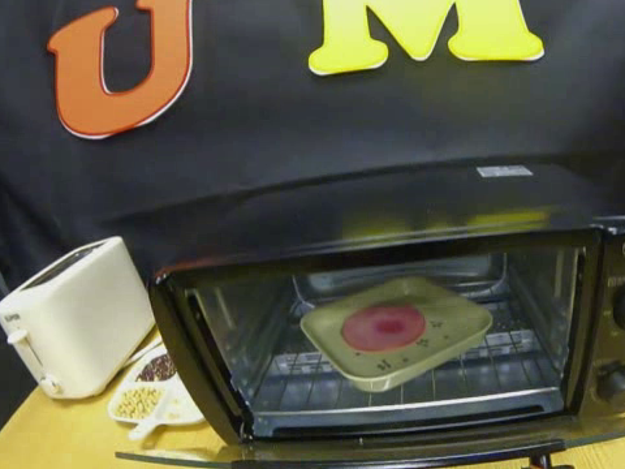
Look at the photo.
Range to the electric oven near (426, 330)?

324 millimetres.

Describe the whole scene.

A black toaster oven sits with its door open on a light wooden table, and inside it a greenish tray holding a round pinkish-red item rests on a wire rack. To the left are a white toaster and a white divided dish holding small pale and dark pieces. Behind them hangs a dark backdrop with large orange and yellow letters.

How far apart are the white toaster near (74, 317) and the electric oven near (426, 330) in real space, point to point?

396 millimetres.

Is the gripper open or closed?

The gripper's fingers can't be made out in this photo, so it isn't possible to tell whether it is open or closed.

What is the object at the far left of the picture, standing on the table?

A white toaster.

